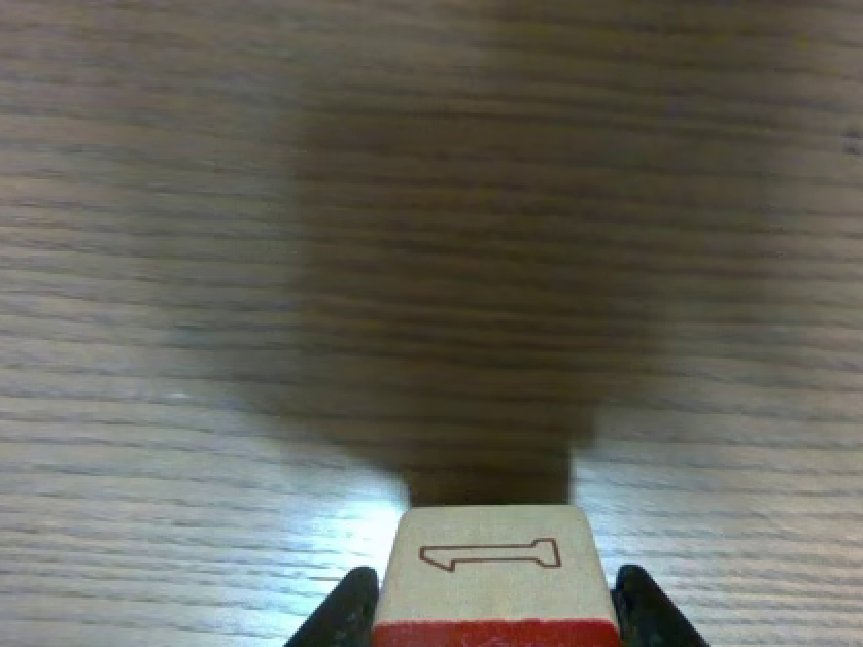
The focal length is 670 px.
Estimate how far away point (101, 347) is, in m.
0.109
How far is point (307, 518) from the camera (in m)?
0.118
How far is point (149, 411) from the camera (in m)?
0.112
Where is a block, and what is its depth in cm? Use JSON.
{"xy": [493, 621], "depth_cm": 7.6}
